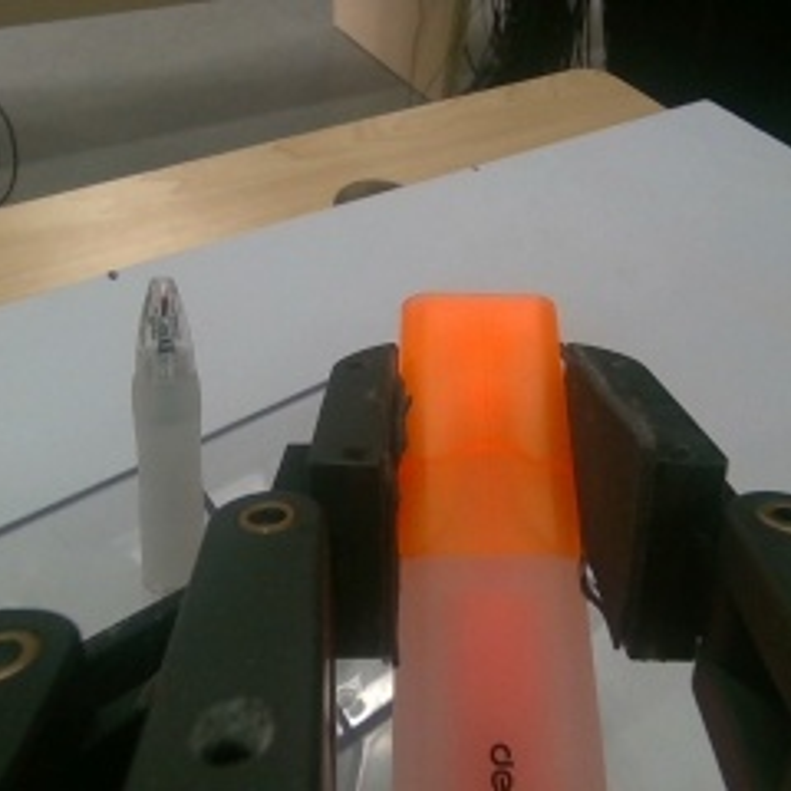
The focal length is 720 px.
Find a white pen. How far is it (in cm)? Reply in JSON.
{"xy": [166, 436], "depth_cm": 12.0}
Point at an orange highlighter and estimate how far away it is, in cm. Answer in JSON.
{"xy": [486, 496], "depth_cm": 8.4}
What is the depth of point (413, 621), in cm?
7.8
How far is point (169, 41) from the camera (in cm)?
202.3
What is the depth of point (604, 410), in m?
0.085
